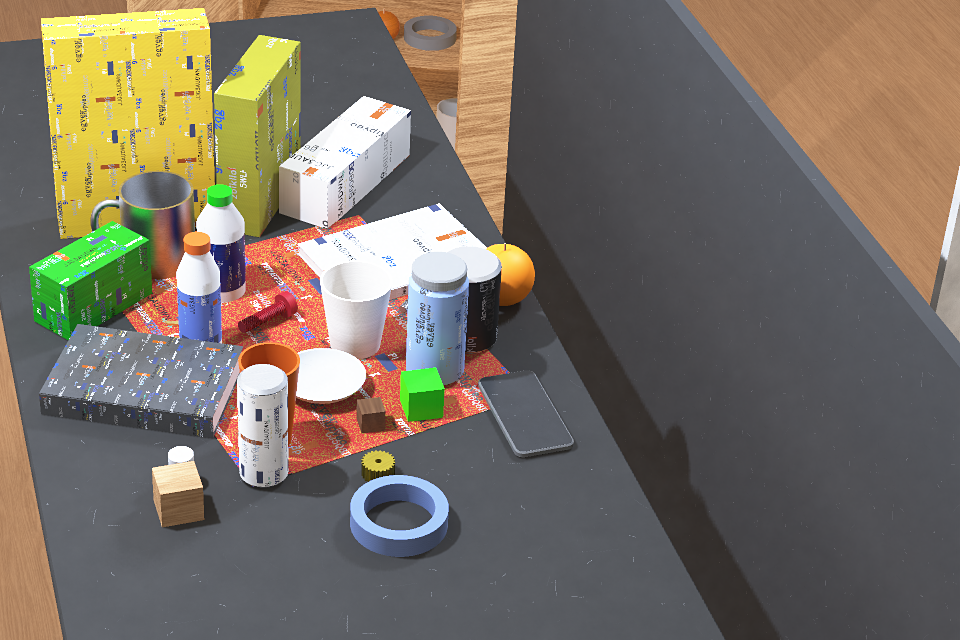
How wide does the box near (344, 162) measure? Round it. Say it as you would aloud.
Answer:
Ten centimetres.
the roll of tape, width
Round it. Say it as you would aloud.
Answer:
Ten centimetres.
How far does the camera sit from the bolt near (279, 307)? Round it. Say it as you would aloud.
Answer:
Two hundred forty-six centimetres.
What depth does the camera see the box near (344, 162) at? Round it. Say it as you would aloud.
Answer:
Two hundred sixty-four centimetres.
